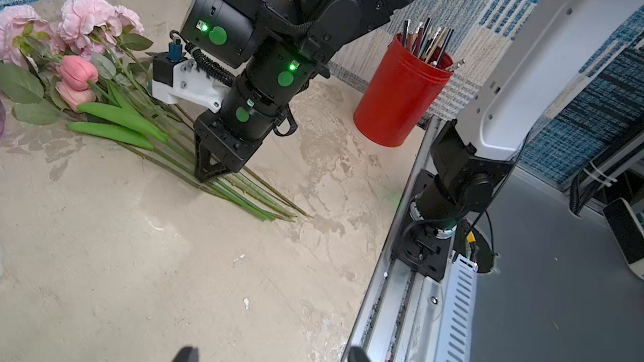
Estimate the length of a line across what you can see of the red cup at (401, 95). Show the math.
Actual size ~ 14.9 cm
Endpoints: (377, 142), (420, 60)
Apparent size = sqrt((420 - 377)**2 + (142 - 60)**2) = 93 px
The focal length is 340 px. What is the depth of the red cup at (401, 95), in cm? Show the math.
Depth = focal length * actual size / apparent size = 340 * 14.9 / 93 = 54.5 cm
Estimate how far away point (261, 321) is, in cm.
35.1
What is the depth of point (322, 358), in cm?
34.4
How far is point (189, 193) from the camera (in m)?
0.433
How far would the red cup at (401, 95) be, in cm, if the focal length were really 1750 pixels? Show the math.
Depth = focal length * actual size / apparent size = 1750 * 14.9 / 93 = 280.4 cm
